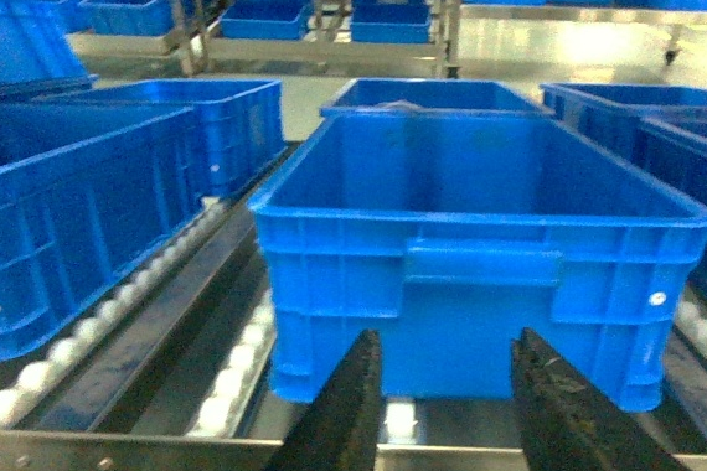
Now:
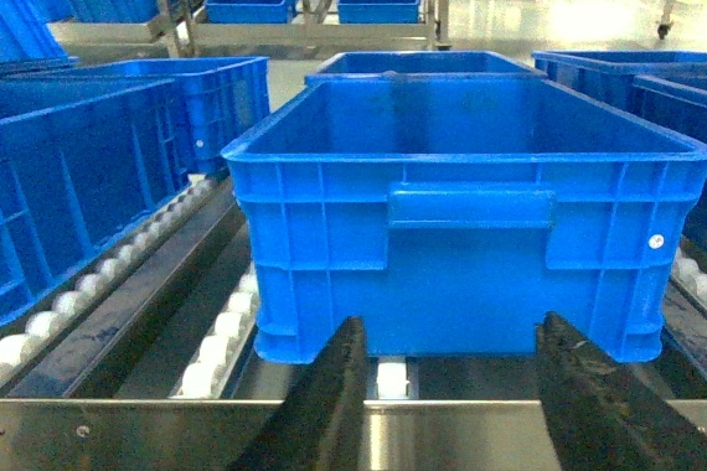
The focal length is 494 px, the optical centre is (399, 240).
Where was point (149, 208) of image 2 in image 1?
[165, 233]
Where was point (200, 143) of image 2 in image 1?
[215, 167]
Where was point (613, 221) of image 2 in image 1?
[616, 279]
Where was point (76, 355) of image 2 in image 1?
[100, 387]
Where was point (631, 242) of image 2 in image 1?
[634, 299]
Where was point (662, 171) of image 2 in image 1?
[665, 235]
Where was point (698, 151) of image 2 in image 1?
[699, 217]
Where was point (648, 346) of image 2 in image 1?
[647, 396]
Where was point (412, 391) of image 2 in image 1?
[420, 433]
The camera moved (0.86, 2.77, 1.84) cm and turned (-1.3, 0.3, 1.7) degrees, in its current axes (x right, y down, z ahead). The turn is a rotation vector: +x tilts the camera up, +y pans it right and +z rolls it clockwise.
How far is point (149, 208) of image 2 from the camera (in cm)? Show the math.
In image 1: (165, 233)
Lens distortion: small
Corrected for the turn = (165, 233) rotated by (1.3, -0.3, -1.7) degrees = (161, 229)
Parallax in y = 229 - 208 = 21 px
Pixels from centre = 229 - 240 = -11 px
Depth = (focal length * move down - pixels from centre * move ahead) / parallax = (494 * 2.77 - (-11) * 1.84) / 21 = (1368.38 - (-20.24)) / 21 = 1388.62 / 21 = 66.1 cm
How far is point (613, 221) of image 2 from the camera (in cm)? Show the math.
In image 1: (616, 279)
Lens distortion: small
Corrected for the turn = (616, 279) rotated by (1.3, -0.3, -1.7) degrees = (614, 261)
Parallax in y = 261 - 221 = 40 px
Pixels from centre = 261 - 240 = 21 px
Depth = (focal length * move down - pixels from centre * move ahead) / parallax = (494 * 2.77 - 21 * 1.84) / 40 = (1368.38 - 38.64) / 40 = 1329.74 / 40 = 33.2 cm
